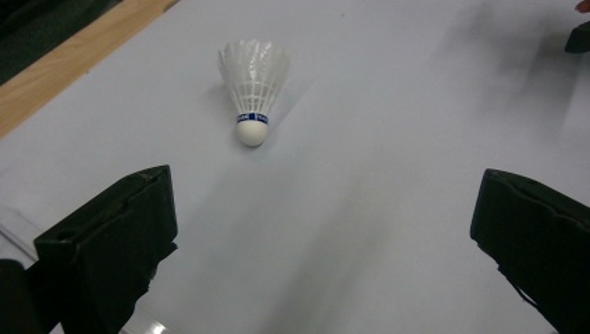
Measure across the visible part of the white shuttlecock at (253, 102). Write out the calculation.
True size ~ 8.6 cm
Opposite edges: (253, 39), (253, 145)
Size in the image = 145 - 39 = 106 px
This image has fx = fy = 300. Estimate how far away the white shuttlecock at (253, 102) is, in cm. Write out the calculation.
Distance from the camera = focal length * true size / size in the image = 300 * 8.6 / 106 = 24.3 cm
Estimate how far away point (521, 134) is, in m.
0.261
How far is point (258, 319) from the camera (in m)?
0.194
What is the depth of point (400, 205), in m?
0.232
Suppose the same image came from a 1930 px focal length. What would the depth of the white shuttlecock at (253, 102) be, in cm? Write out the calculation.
Distance from the camera = focal length * true size / size in the image = 1930 * 8.6 / 106 = 156.6 cm
